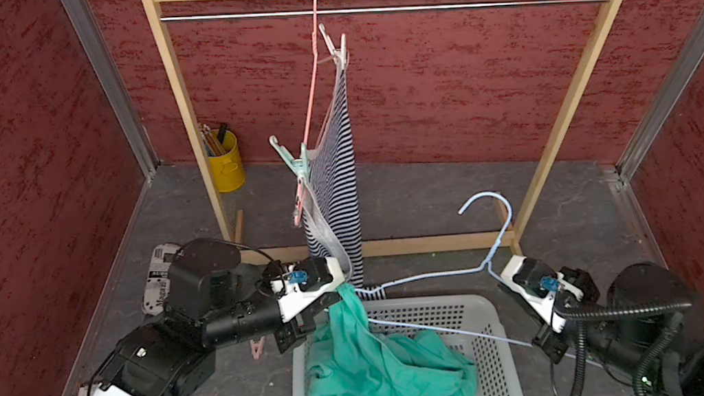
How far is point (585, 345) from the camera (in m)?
0.523
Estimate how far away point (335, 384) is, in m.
0.741
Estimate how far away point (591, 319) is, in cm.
52.7
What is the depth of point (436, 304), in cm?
88.1
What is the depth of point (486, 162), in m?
1.240
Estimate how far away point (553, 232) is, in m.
1.113
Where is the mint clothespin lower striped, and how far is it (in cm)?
(300, 166), 60.7 cm
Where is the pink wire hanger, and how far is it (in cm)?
(298, 216), 59.2 cm
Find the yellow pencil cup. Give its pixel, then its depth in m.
(229, 176), 1.123 m
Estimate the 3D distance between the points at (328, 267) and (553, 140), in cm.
50.1
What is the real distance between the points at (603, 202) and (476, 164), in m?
0.309
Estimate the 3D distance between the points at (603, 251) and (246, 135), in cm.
85.7
